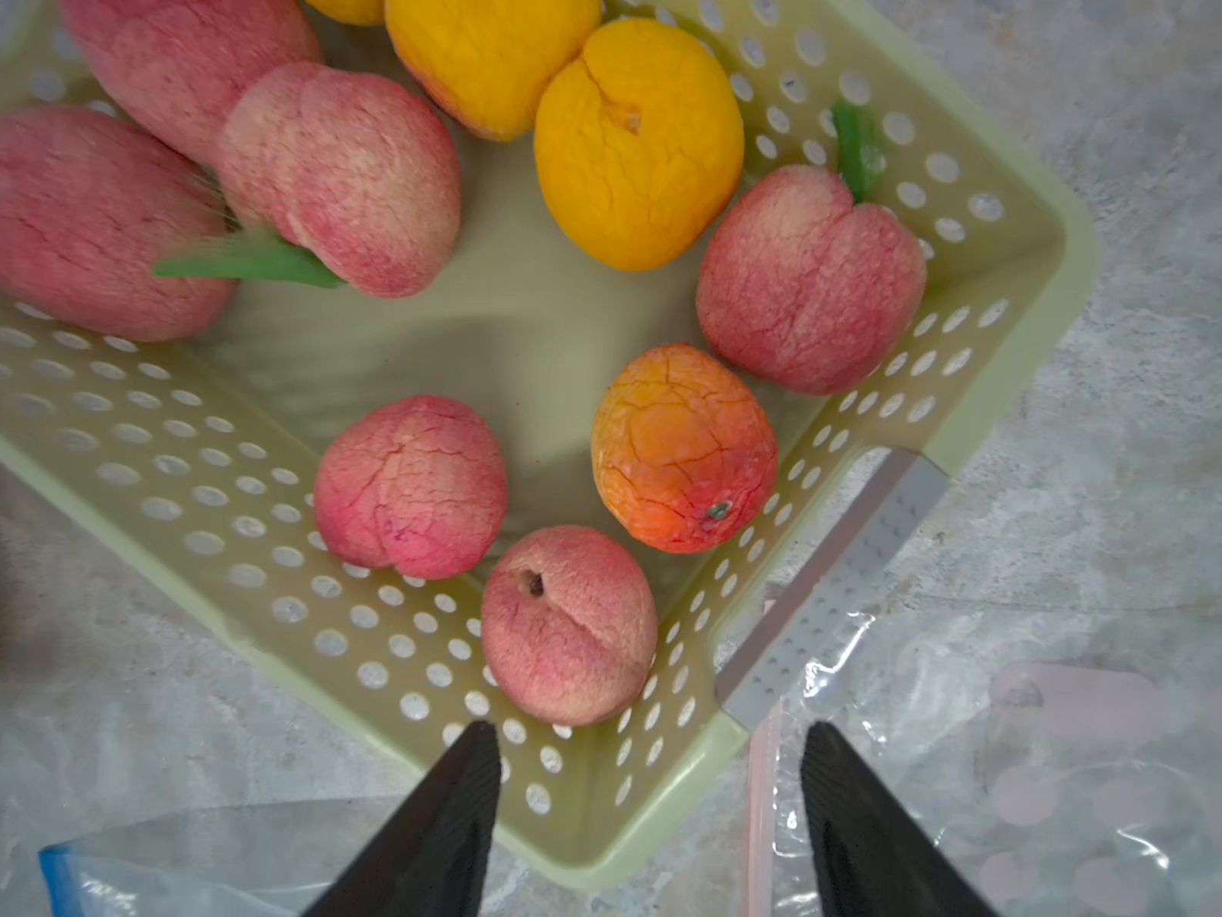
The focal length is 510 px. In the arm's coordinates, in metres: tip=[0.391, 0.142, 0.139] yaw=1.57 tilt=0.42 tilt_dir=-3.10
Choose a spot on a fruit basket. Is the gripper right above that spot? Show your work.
Fruit basket: pixel (192, 493)
Where the gripper would land: (663, 595)
Gap right in the picture ~ -0.146 m
Gap up in the picture ~ 0.037 m
Picture right, in the arm's axes = (cos(yaw), sin(yaw)) = (cos(1.57), sin(1.57)) = (0.001, 1.000)
Picture up, in the arm's axes = (-sin(yaw), cos(yaw)) = (-1.000, 0.001)
Move = gap right * picture right + gap up * picture up = -0.146 * (0.001, 1.000) + 0.037 * (-1.000, 0.001) = (-0.037, -0.146) m
New position = tip + move = (0.391, 0.142) + (-0.037, -0.146) = (0.354, -0.004) m
Length of the move = sqrt((-0.037)**2 + (-0.146)**2) = 0.151 m
Lined up (within 0.02 m)? 0.151 >= 0.02, so no
